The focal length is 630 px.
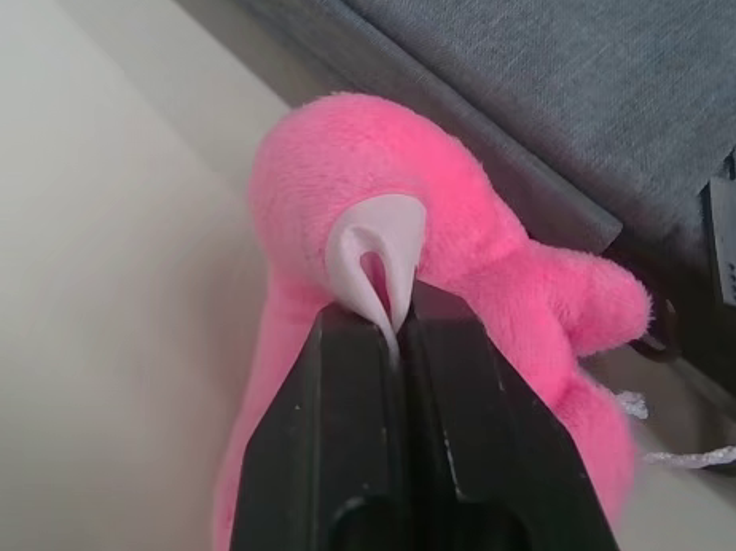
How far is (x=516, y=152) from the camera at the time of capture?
0.137 meters

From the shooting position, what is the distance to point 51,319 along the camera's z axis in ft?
0.426

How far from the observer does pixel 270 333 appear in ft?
0.324

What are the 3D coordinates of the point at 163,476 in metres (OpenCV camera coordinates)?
(-0.040, 0.040, 0.122)

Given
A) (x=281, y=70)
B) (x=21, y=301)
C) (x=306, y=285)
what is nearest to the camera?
(x=306, y=285)

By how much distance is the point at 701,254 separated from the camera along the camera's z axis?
0.432 feet

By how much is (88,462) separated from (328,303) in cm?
6.5

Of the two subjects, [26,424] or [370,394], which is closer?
[370,394]

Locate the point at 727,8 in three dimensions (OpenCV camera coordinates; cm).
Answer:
(9.3, -6.9, 16.3)

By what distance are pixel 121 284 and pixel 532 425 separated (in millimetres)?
104

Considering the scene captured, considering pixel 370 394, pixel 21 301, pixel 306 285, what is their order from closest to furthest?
pixel 370 394 < pixel 306 285 < pixel 21 301

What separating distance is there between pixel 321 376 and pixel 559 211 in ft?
0.284

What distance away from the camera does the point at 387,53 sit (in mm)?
143

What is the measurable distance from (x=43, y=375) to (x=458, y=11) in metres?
0.123

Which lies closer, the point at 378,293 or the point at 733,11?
the point at 378,293

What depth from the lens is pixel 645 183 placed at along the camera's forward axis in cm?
13.6

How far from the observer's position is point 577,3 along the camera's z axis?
153 millimetres

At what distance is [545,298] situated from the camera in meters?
0.107

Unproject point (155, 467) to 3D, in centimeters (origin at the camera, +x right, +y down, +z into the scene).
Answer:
(-4.2, 3.8, 12.3)

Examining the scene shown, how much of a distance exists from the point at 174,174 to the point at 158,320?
4.2 cm

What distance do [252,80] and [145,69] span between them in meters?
0.030

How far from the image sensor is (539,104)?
5.49 inches

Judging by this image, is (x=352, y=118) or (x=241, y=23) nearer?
(x=352, y=118)
